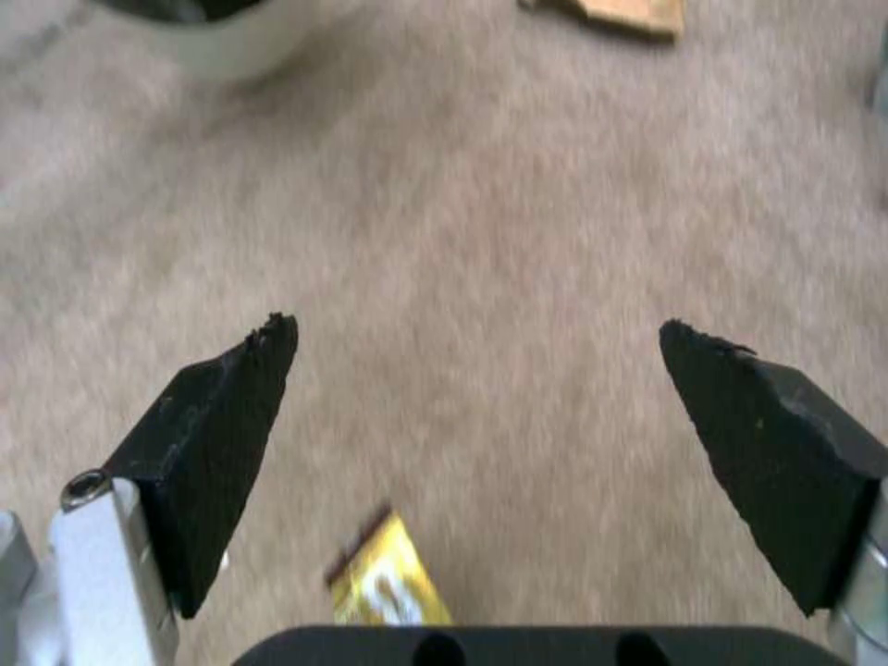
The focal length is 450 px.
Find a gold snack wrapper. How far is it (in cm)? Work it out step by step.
Pixel: (380, 584)
Edges: (334, 608), (421, 563)
Size in pixels = sqrt((421 - 334)**2 + (608 - 563)**2) = 98 px
Physical size ~ 4.6 cm
Depth = focal length * physical size / size in pixels = 450 * 4.6 / 98 = 21.1 cm
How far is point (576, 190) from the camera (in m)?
0.371
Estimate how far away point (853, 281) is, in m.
0.314
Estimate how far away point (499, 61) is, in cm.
45.3
